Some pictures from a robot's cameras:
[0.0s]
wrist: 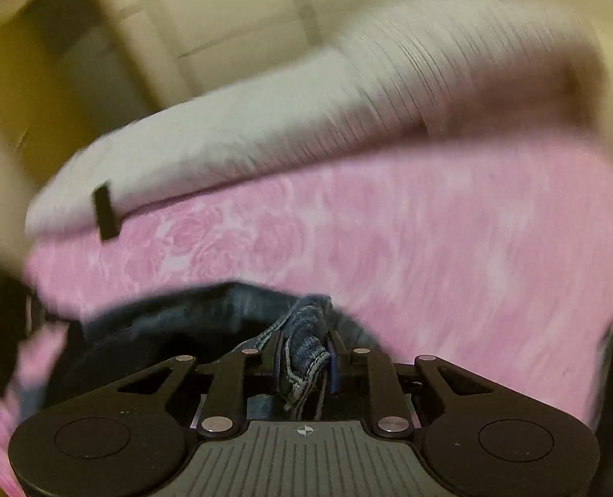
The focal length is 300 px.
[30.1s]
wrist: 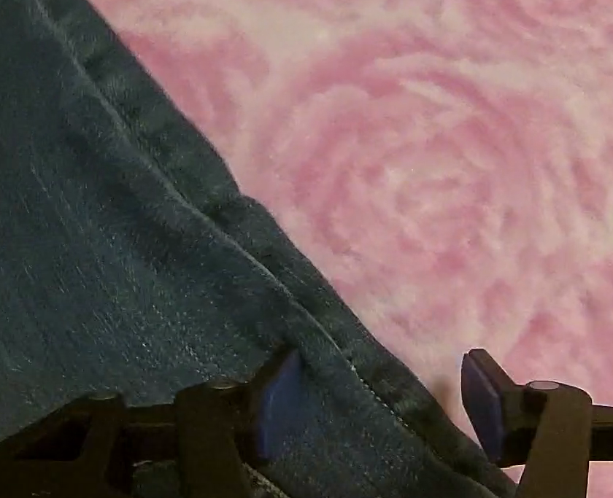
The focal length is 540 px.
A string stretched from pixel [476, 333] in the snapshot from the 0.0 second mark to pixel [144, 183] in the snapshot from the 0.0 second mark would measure 760 millimeters.
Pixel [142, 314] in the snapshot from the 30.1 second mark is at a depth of 164 millimeters.
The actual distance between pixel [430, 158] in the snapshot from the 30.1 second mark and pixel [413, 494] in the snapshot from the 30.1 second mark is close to 112 millimeters.
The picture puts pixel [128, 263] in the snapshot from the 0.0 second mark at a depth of 586 millimeters.
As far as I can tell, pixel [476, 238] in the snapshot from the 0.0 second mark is 381 millimeters from the camera.
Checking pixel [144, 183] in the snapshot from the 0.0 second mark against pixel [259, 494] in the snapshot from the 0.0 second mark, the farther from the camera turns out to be pixel [144, 183] in the snapshot from the 0.0 second mark.
